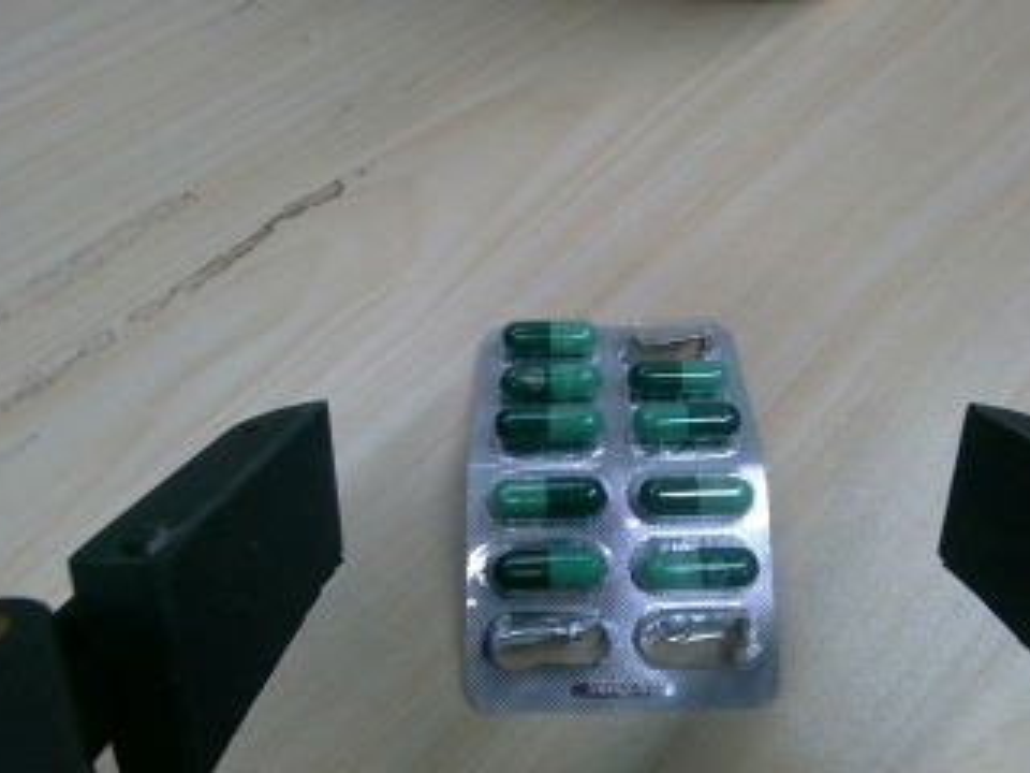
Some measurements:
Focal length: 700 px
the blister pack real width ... 59 mm
